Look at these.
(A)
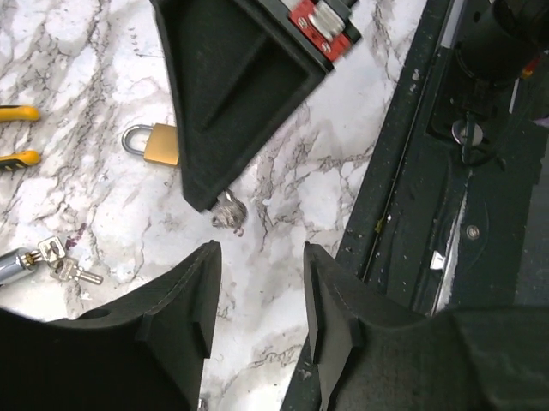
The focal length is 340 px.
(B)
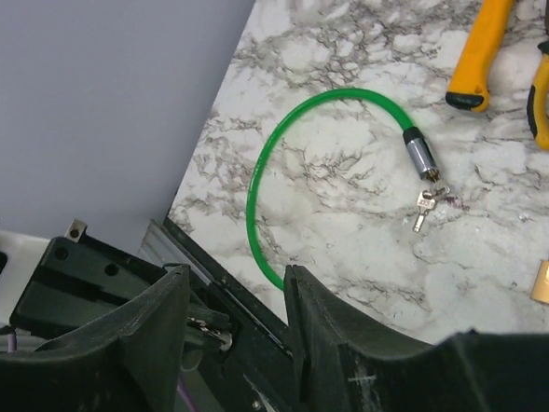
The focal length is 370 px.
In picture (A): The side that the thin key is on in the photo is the left.
